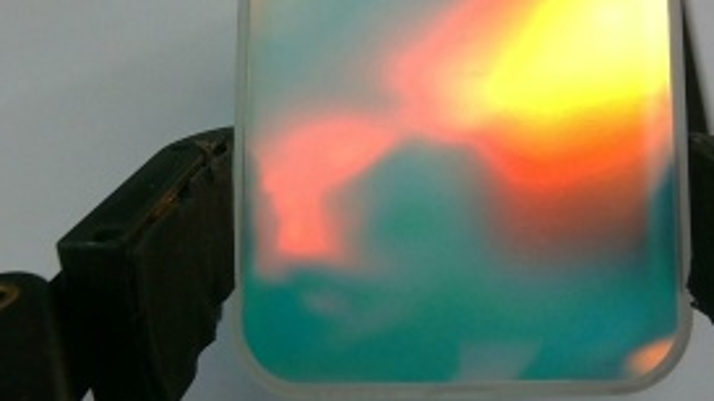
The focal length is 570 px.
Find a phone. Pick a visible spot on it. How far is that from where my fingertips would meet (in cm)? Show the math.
Where the fingertips would meet: pixel (452, 184), depth ≈ 11.4 cm
Phone: pixel (462, 230), depth ≈ 8.3 cm
Ahead = object depth − fingertip depth = 8.3 − 11.4 = -3.1 cm
Right of the fingertips ≈ -0.1 cm
Down from the fingertips ≈ 0.5 cm
Straight-line distance = √(ahead² + right² + down²) = √((-3.1)² + (-0.1)² + 0.5²) = 3.1 cm
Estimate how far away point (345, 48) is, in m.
0.085
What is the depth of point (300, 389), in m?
0.083
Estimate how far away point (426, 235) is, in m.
0.083
